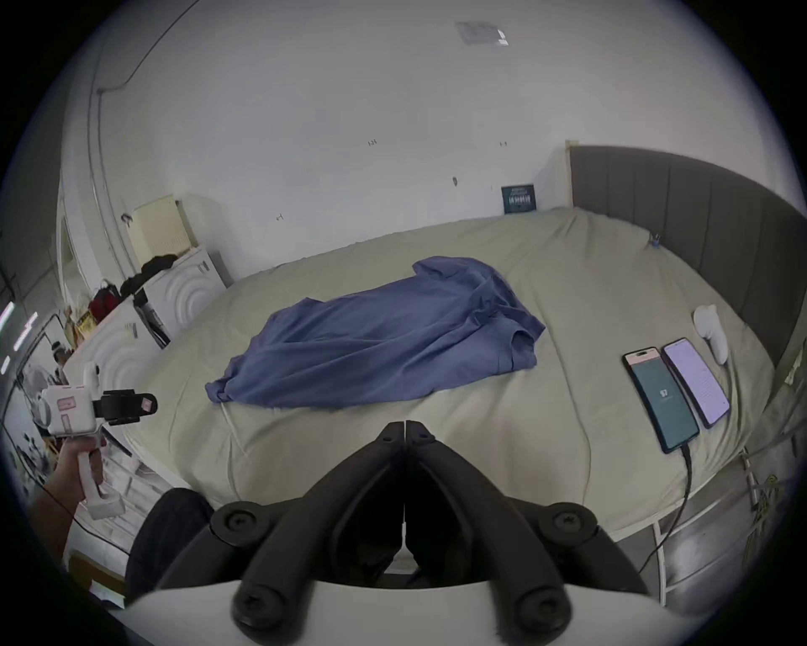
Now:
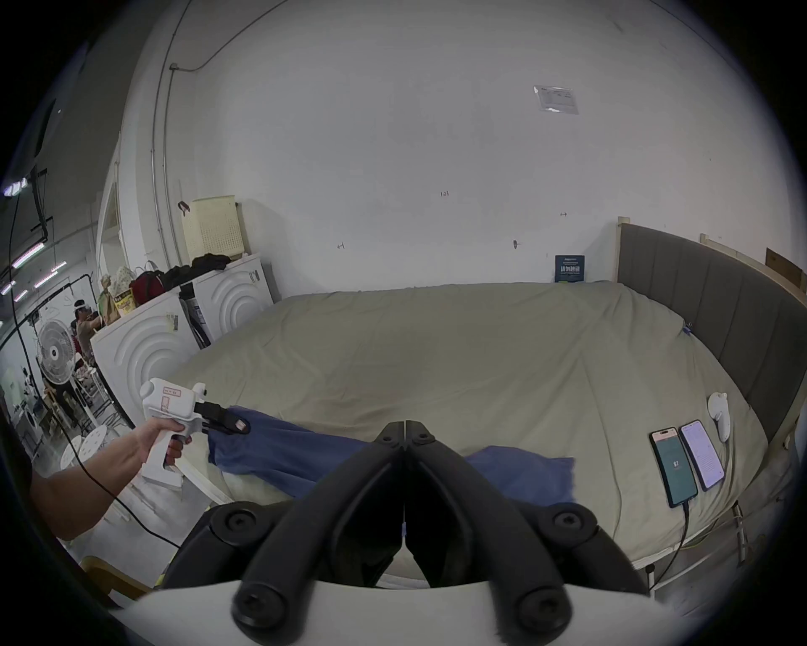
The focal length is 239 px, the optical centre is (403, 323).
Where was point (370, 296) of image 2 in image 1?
[311, 260]
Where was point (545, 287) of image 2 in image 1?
[492, 220]
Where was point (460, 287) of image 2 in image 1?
[402, 233]
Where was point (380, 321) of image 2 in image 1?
[316, 280]
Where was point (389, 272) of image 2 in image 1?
[330, 233]
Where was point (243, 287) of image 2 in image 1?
[194, 280]
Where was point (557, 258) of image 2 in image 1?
[504, 189]
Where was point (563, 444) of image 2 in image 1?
[501, 376]
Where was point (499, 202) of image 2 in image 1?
[432, 142]
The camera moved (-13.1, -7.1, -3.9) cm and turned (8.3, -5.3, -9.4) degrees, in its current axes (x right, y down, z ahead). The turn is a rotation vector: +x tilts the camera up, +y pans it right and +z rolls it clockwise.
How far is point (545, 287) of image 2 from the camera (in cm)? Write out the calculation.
Match in image 1: (492, 220)
Lens distortion: too large to triangulate
Depth by eye ≈ 96.7 cm
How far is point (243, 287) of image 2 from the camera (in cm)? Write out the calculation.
Match in image 1: (194, 280)
Lens distortion: too large to triangulate
Depth by eye ≈ 128.8 cm
